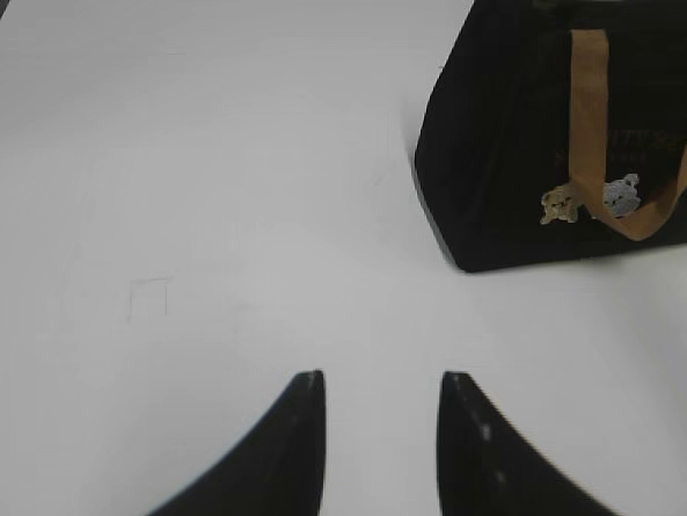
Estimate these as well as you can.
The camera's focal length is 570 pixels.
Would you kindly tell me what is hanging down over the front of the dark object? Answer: A tan strap is hanging down over the front of the black bag.
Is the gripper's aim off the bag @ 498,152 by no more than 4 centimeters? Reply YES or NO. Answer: NO
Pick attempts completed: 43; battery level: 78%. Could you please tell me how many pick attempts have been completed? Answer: 43 pick attempts have been completed.
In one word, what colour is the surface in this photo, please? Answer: White
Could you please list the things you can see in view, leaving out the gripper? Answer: A black bag with a tan strap
